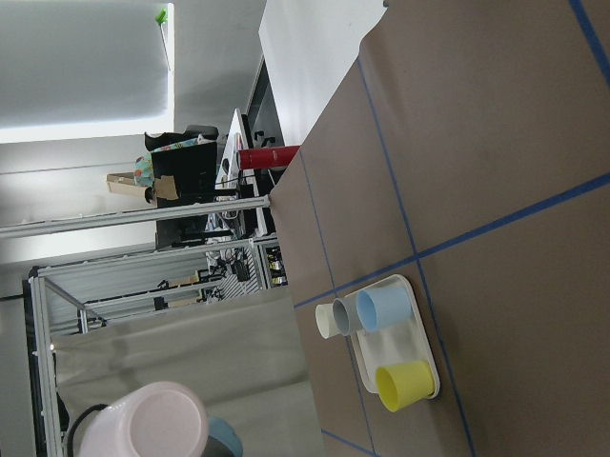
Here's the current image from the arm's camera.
Input: gripper aperture needed for the light blue cup at <382, 307>? Reply in plain English.
Output: Roughly 6.6 centimeters.
Input: I'd like the real length of the light blue cup at <382, 307>, please. Reply in plain English.
Output: Best guess, 9.7 centimeters.
Input: The light blue cup at <382, 307> — depth? Reply in plain English.
Output: Approximately 74.4 centimeters.
